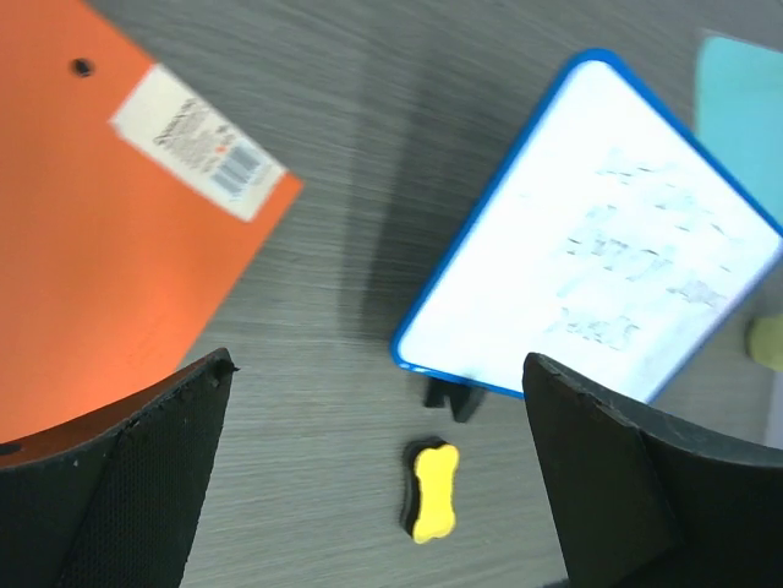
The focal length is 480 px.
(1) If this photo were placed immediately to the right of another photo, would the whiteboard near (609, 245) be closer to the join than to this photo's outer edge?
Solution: no
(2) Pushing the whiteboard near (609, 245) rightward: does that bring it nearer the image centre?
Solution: no
